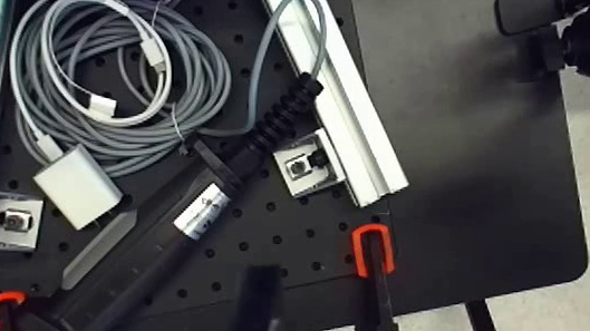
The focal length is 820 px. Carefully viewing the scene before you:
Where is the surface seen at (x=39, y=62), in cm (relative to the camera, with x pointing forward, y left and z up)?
(60.2, 17.9, 7.2)

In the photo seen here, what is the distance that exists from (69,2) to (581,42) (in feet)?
1.172

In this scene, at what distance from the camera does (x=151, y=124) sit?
2.034 feet

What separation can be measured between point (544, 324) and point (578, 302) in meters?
0.069

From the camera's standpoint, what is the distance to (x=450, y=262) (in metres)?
0.634

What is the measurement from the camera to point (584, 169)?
1.353m

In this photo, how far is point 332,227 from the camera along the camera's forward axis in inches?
24.33

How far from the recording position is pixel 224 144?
2.033 ft

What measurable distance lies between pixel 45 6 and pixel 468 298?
0.381m

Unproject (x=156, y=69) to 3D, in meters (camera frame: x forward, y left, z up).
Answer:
(0.593, 0.096, 0.067)

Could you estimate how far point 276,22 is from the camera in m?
0.587

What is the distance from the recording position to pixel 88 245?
0.589 m

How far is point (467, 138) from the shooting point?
63.6cm

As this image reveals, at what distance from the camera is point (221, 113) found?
24.49 inches

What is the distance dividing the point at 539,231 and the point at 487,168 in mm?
66

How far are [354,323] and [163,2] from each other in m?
0.276

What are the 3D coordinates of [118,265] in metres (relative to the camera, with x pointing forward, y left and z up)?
(0.565, 0.118, -0.069)

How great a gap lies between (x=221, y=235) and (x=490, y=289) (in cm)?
21.5
